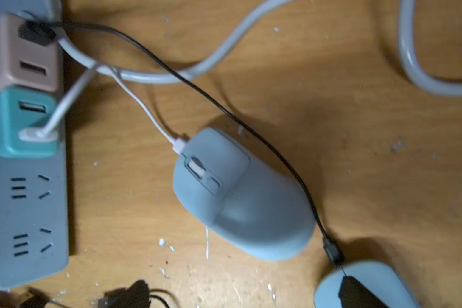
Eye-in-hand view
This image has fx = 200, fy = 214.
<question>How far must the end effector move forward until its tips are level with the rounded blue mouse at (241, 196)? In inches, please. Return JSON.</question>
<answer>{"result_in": 1.6}</answer>
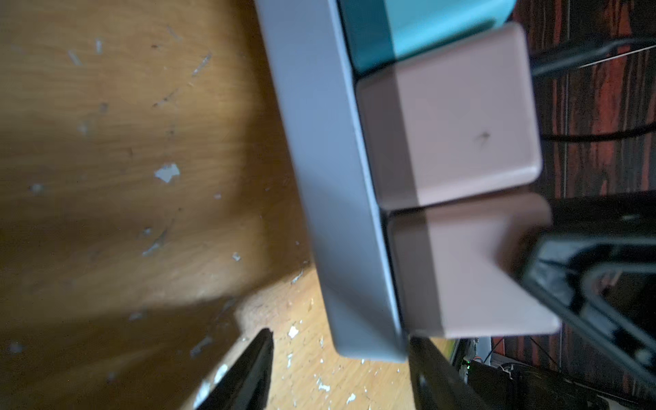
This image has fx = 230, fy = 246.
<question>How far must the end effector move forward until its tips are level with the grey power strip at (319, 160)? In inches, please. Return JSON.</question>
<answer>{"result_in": 0.4}</answer>
